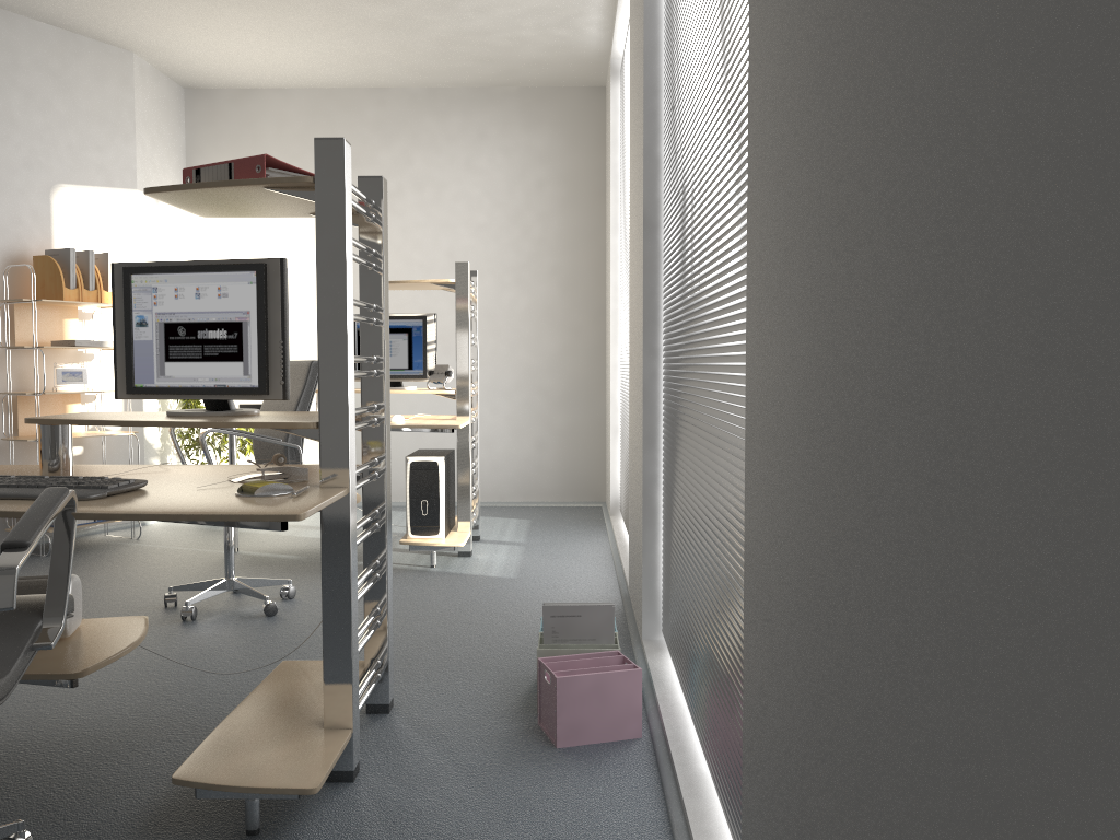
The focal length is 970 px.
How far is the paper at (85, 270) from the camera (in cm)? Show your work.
Opposite edges: (84, 250), (87, 290)
Real size: about 23.2 cm
Apparent size = sqrt((87 - 84)^2 + (290 - 250)^2) = 40 px
Distance from the camera = focal length * real size / apparent size = 970 * 23.2 / 40 = 562.6 cm
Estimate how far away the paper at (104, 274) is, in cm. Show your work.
Opposite edges: (101, 252), (105, 291)
Real size: about 22.4 cm
Apparent size = sqrt((105 - 101)^2 + (291 - 252)^2) = 39 px
Distance from the camera = focal length * real size / apparent size = 970 * 22.4 / 39 = 557.1 cm
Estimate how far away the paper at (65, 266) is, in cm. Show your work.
Opposite edges: (70, 247), (70, 288)
Real size: about 23.0 cm
Apparent size = 288 - 247 = 41 px
Distance from the camera = focal length * real size / apparent size = 970 * 23.0 / 41 = 544.1 cm
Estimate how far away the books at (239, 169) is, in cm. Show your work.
Opposite edges: (182, 179), (311, 172)
Real size: about 34.4 cm
Apparent size = sqrt((311 - 182)^2 + (179 - 172)^2) = 129 px
Distance from the camera = focal length * real size / apparent size = 970 * 34.4 / 129 = 258.7 cm
